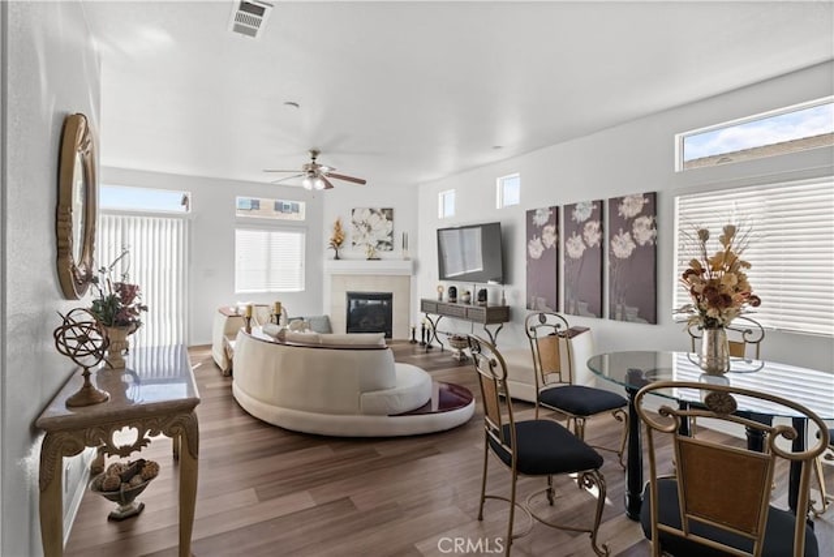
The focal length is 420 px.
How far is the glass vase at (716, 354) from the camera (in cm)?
231.6
